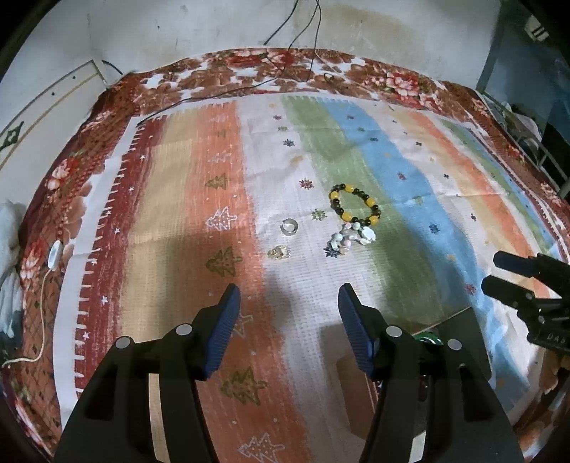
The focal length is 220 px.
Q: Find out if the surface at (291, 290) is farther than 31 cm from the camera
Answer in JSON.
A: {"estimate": false}
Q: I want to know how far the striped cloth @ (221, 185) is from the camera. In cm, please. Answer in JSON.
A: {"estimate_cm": 31.3}
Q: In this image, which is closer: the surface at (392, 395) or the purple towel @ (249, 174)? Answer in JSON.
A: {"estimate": null}
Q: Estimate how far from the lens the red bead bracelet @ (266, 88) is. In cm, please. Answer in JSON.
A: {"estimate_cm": null}
